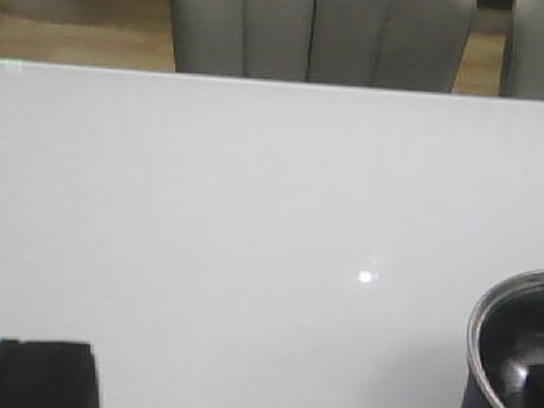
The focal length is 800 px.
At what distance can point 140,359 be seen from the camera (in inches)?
20.43

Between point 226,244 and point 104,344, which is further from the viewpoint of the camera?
point 226,244

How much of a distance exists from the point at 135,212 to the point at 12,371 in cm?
56.7

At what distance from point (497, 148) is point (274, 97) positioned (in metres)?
0.242

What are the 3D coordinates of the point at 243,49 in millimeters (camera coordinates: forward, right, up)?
(1310, -46, 249)

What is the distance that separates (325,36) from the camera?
1336 mm

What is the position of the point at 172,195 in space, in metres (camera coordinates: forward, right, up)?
(0.688, -0.084, 0.007)

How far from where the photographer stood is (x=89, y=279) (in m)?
0.586

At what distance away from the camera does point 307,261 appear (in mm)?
620

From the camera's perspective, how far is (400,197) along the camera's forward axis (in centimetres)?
70.8

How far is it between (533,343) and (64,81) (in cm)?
60.7

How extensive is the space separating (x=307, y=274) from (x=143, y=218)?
146mm

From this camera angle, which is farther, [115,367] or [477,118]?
[477,118]

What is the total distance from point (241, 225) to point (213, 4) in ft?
2.199

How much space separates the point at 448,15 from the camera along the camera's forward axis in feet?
4.010

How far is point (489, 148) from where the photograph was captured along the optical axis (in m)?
0.802

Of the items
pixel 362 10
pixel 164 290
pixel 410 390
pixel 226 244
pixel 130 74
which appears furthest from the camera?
pixel 362 10

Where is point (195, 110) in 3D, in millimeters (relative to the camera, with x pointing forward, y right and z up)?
(829, -78, 95)

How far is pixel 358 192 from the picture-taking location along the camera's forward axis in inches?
28.03

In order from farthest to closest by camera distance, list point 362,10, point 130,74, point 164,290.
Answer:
point 362,10
point 130,74
point 164,290

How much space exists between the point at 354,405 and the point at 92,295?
20.2cm

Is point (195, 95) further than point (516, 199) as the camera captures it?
Yes

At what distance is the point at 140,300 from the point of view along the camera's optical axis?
0.570 meters
